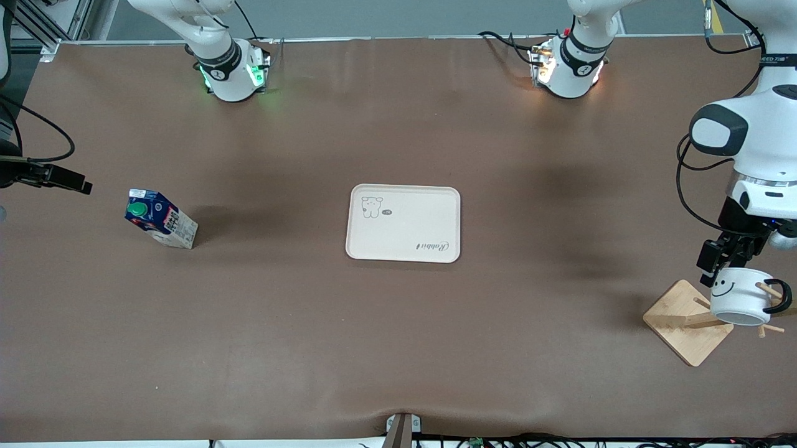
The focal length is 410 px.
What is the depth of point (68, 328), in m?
1.050
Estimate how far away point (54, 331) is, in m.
1.044
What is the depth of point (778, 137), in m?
0.616
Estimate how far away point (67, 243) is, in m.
1.131
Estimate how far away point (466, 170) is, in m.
1.188
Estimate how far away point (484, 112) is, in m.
1.258
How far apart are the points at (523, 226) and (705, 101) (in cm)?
72.8
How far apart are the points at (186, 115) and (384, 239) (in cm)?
73.5
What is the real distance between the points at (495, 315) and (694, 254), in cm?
55.7
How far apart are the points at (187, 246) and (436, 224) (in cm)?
68.0
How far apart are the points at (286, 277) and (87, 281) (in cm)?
53.0
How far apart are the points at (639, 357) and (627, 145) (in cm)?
60.0
